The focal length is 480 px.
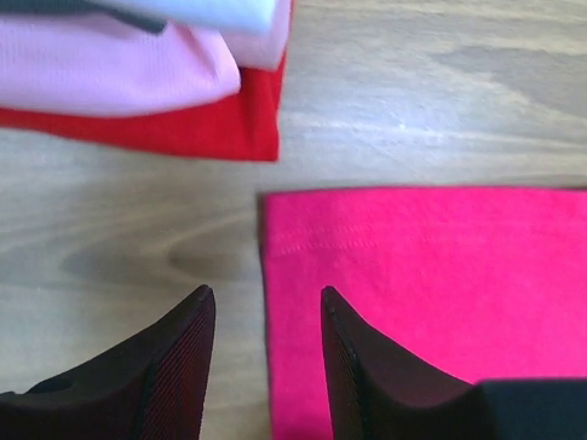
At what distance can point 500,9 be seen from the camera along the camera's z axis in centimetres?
19.4

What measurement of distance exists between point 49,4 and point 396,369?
0.093 meters

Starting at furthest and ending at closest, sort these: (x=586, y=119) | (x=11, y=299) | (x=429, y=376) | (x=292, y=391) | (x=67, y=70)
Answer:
(x=586, y=119) > (x=292, y=391) > (x=11, y=299) > (x=67, y=70) > (x=429, y=376)

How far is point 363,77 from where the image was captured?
0.182 metres

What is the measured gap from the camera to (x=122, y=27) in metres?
0.106

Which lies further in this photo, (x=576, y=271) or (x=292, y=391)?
(x=576, y=271)

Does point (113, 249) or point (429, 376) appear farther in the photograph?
point (113, 249)

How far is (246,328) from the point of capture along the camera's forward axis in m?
0.186

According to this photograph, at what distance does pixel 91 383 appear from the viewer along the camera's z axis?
0.241ft

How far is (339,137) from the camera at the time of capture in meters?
0.183

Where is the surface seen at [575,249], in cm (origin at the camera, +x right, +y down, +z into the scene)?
(13.5, 1.4, 22.8)

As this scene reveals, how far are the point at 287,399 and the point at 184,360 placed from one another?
0.108m

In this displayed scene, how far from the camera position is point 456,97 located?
19.6 cm

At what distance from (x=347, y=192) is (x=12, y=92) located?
0.121 meters

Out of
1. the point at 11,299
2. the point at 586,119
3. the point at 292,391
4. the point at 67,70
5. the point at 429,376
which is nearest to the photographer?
the point at 429,376

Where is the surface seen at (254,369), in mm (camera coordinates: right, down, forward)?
(-16, 61, 191)

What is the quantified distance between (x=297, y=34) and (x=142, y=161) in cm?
7.1

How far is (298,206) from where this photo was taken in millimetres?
182

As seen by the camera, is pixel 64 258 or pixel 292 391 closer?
pixel 64 258

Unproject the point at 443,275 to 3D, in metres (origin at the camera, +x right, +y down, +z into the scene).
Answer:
(0.066, 0.024, 0.209)

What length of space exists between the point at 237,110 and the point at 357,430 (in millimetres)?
106

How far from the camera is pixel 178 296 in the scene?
17.5 centimetres
